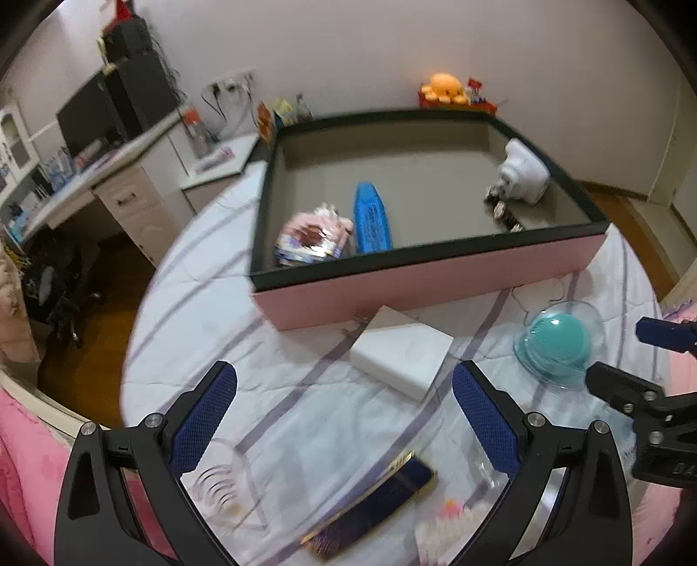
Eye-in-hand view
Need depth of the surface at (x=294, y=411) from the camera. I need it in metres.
0.148
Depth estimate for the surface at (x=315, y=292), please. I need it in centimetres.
15.4
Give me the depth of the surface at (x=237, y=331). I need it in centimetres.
18.6
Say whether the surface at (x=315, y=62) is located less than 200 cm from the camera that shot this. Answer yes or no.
Yes
